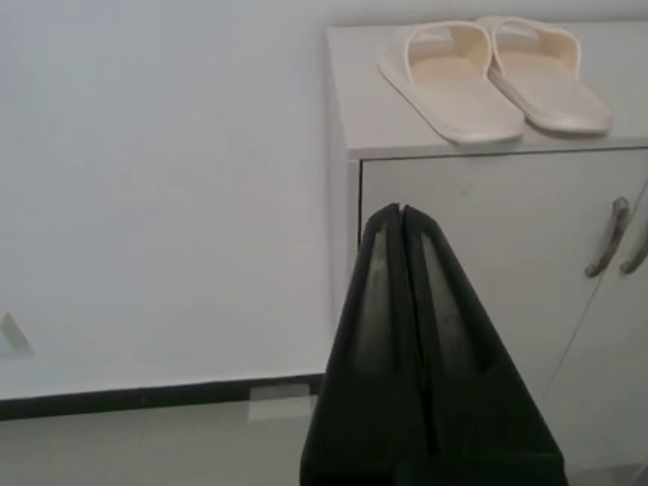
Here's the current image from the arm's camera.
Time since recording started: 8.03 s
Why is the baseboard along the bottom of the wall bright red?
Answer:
The baseboard isn't red; it's black or very dark.
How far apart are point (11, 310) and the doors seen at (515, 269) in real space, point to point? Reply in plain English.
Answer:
Approximately 746 mm.
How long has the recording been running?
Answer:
8.03 seconds
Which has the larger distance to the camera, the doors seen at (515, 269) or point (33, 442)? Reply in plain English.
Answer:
The more distant is point (33, 442).
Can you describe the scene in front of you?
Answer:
My dark gripper fingers are closed together in the foreground, pointing toward a white cabinet with metal handles. A pair of pale slippers rests on top of the cabinet. To the left is a plain white wall with a dark baseboard above a light floor.
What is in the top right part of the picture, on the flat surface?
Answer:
It's a pair of pale, cream-coloured slippers.
